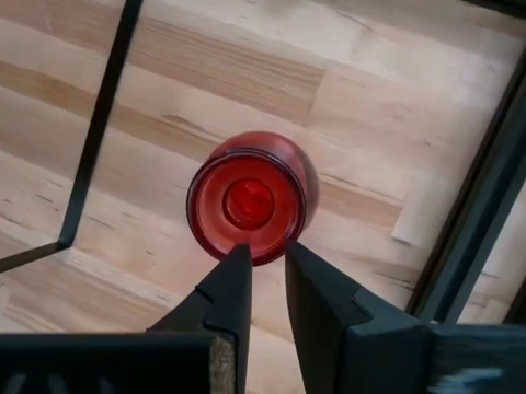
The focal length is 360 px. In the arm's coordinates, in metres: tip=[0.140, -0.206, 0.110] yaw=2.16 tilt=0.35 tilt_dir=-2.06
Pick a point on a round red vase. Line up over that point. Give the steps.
Round red vase: pixel (252, 198)
Where the gripper would land: (270, 247)
Offset right in the image ≈ -0.008 m
Offset up in the image ≈ 0.017 m
Image right, in the arm's axes = (cos(yaw), sin(yaw)) = (cos(2.16), sin(2.16)) = (-0.556, 0.831)
Image up, in the arm's axes = (-sin(yaw), cos(yaw)) = (-0.831, -0.556)
Move = offset right × image right + offset up × image up = -0.008 × (-0.556, 0.831) + 0.017 × (-0.831, -0.556) = (-0.010, -0.016) m
New position = tip + move = (0.140, -0.206) + (-0.010, -0.016) = (0.130, -0.222) m
Length of the move = √((-0.010)² + (-0.016)²) = 0.019 m
Already lined up (within 0.02 m)? 0.019 < 0.02, so yes
